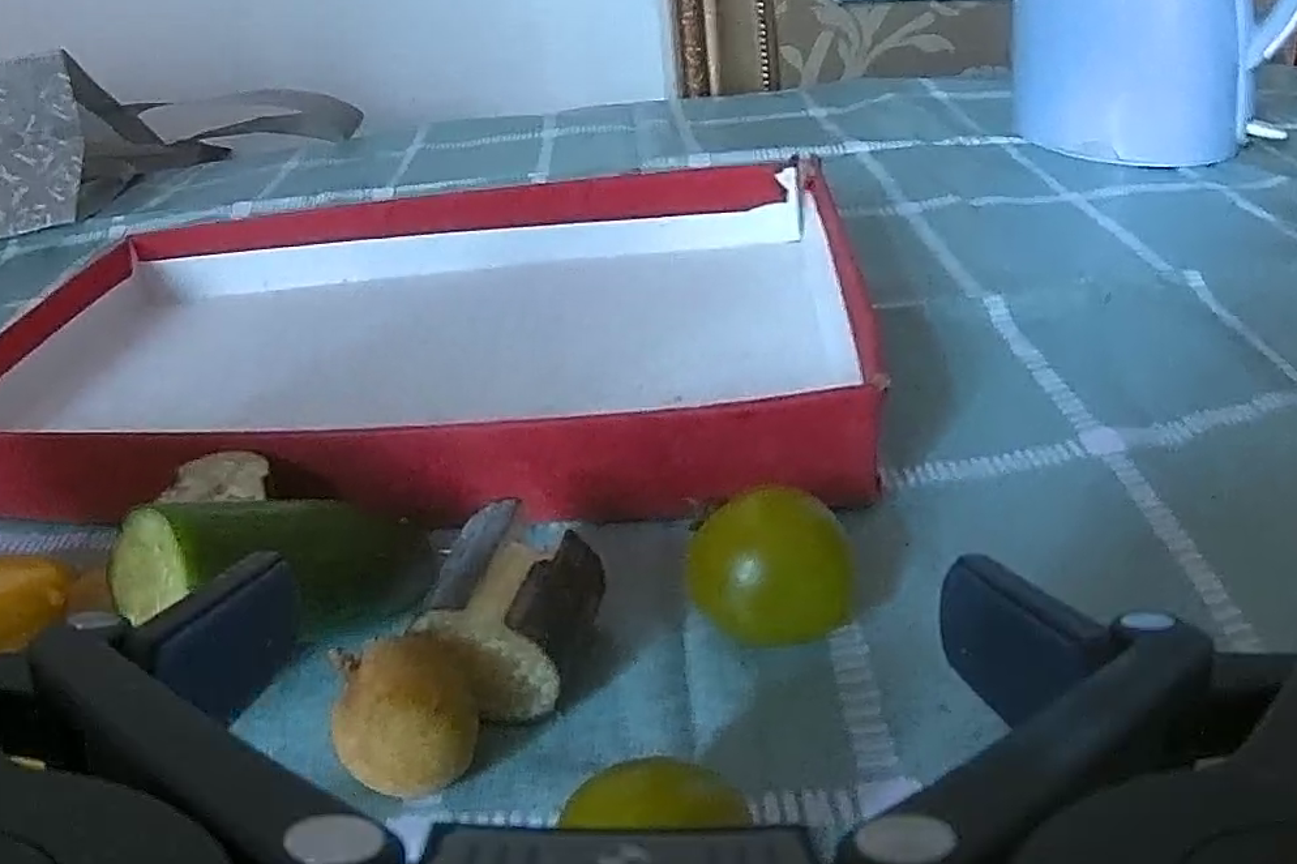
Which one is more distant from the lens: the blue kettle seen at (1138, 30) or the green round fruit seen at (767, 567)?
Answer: the blue kettle
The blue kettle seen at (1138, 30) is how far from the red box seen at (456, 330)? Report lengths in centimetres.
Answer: 39.4 centimetres
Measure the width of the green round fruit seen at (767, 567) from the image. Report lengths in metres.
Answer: 0.035 metres
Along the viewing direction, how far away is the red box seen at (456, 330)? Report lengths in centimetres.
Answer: 36.1 centimetres
